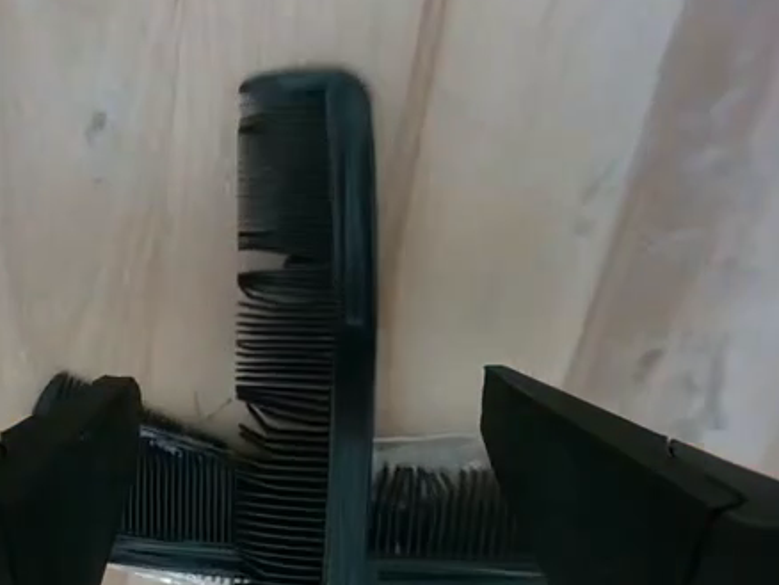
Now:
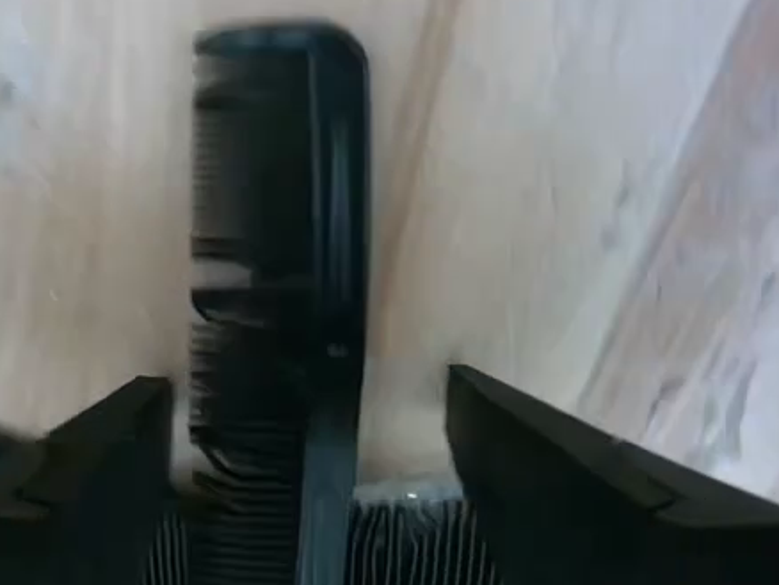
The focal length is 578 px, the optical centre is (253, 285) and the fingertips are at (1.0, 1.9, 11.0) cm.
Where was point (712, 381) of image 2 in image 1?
[688, 353]
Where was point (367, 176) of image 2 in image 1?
[371, 178]
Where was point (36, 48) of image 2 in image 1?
[122, 91]
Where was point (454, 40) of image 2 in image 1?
[436, 75]
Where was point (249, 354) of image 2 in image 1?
[282, 325]
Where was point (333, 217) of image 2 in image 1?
[347, 214]
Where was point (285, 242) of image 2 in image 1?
[310, 236]
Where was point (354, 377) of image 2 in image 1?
[369, 347]
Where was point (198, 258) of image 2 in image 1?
[242, 248]
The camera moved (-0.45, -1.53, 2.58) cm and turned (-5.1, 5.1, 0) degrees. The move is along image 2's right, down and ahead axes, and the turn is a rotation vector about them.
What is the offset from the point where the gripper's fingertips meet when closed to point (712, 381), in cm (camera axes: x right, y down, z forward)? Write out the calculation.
Match in image 1: (688, 353)
Lens distortion: small
Without the rotation = (688, 353) rotated by (5.1, -5.1, 0) degrees = (610, 299)
Shift in x = 610 - 712 = -102 px
Pixels from centre = 610 - 253 = 357 px
Depth = (focal length · move right - pixels from centre · move ahead) / shift = (578 · (-0.45) - 357 · 2.58) / (-102) = (-260.1 - 921.06) / (-102) = -1181.16 / (-102) = 11.6 cm
Right of the camera = (x - centre x) · depth / focal length = (712 - 253) · 11.6 / 578 = 9.2 cm
Down from the camera = (y - centre y) · depth / focal length = (381 - 285) · 11.6 / 578 = 1.9 cm
Offset = (right, down, depth) - fingertips = (9.2, 1.9, 11.6) - (1.0, 1.9, 11.0) = (8.2, 0.0, 0.6) cm
Is that point where the fingertips would close? no
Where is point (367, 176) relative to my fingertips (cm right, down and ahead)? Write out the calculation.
Match in image 1: (371, 178)
Lens distortion: small
Without the rotation = (371, 178) rotated by (5.1, -5.1, 0) degrees = (320, 126)
Shift in y = 126 - 176 = -50 px
Pixels from centre = 126 - 285 = -159 px
Depth = (focal length · move down - pixels from centre · move ahead) / shift = (578 · (-1.53) - (-159) · 2.58) / (-50) = (-884.34 - (-410.22)) / (-50) = -474.12 / (-50) = 9.5 cm
Right of the camera = (x - centre x) · depth / focal length = (367 - 253) · 9.5 / 578 = 1.9 cm
Down from the camera = (y - centre y) · depth / focal length = (176 - 285) · 9.5 / 578 = -1.8 cm
Offset = (right, down, depth) - fingertips = (1.9, -1.8, 9.5) - (1.0, 1.9, 11.0) = (0.9, -3.7, -1.5) cm
Is that point where the fingertips would close? no
